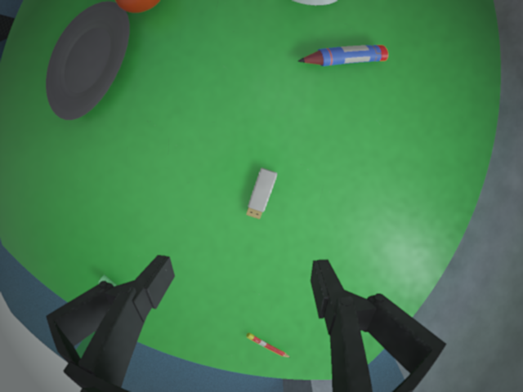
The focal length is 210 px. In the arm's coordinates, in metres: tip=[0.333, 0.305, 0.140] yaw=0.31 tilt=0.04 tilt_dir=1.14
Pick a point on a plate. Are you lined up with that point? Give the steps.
Plate: at (87, 60)
Where the gripper would land: (250, 208)
Error right in the picture ≈ -0.201 m
Error up in the picture ≈ 0.188 m
Picture right, in the arm's axes = (cos(yaw), sin(yaw)) = (cos(0.31), sin(0.31)) = (0.952, 0.305)
Picture up, in the arm's axes = (-sin(yaw), cos(yaw)) = (-0.305, 0.952)
Move = error right · picture right + error up · picture up = -0.201 · (0.952, 0.305) + 0.188 · (-0.305, 0.952) = (-0.249, 0.118) m
Target = tip + move = (0.333, 0.305) + (-0.249, 0.118) = (0.084, 0.423) m
Distance to move = √((-0.249)² + 0.118²) = 0.276 m
Lined up (within 0.02 m)? 0.276 ≥ 0.02, so no
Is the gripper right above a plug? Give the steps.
Plug: at (261, 193)
Where the gripper would land: (250, 208)
Error right in the picture ≈ 0.012 m
Error up in the picture ≈ 0.016 m
Picture right, in the arm's axes = (cos(yaw), sin(yaw)) = (cos(0.31), sin(0.31)) = (0.952, 0.305)
Picture up, in the arm's axes = (-sin(yaw), cos(yaw)) = (-0.305, 0.952)
Move = error right · picture right + error up · picture up = 0.012 · (0.952, 0.305) + 0.016 · (-0.305, 0.952) = (0.007, 0.019) m
Target = tip + move = (0.333, 0.305) + (0.007, 0.019) = (0.340, 0.324) m
Distance to move = √(0.007² + 0.019²) = 0.02025 m
Lined up (within 0.02 m)? 0.02025 ≥ 0.02, so no
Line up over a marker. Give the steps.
Marker: at (346, 55)
Where the gripper would land: (250, 208)
Error right in the picture ≈ 0.092 m
Error up in the picture ≈ 0.150 m
Picture right, in the arm's axes = (cos(yaw), sin(yaw)) = (cos(0.31), sin(0.31)) = (0.952, 0.305)
Picture up, in the arm's axes = (-sin(yaw), cos(yaw)) = (-0.305, 0.952)
Move = error right · picture right + error up · picture up = 0.092 · (0.952, 0.305) + 0.150 · (-0.305, 0.952) = (0.042, 0.171) m
Target = tip + move = (0.333, 0.305) + (0.042, 0.171) = (0.375, 0.476) m
Distance to move = √(0.042² + 0.171²) = 0.176 m
Already lined up (within 0.02 m)? 0.176 ≥ 0.02, so no
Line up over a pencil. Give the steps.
Pencil: at (265, 345)
Where the gripper would land: (250, 208)
Error right in the picture ≈ 0.016 m
Error up in the picture ≈ -0.223 m
Picture right, in the arm's axes = (cos(yaw), sin(yaw)) = (cos(0.31), sin(0.31)) = (0.952, 0.305)
Picture up, in the arm's axes = (-sin(yaw), cos(yaw)) = (-0.305, 0.952)
Move = error right · picture right + error up · picture up = 0.016 · (0.952, 0.305) + (-0.223) · (-0.305, 0.952) = (0.083, -0.207) m
Target = tip + move = (0.333, 0.305) + (0.083, -0.207) = (0.416, 0.098) m
Distance to move = √(0.083² + (-0.207)²) = 0.223 m
Already lined up (within 0.02 m)? 0.223 ≥ 0.02, so no
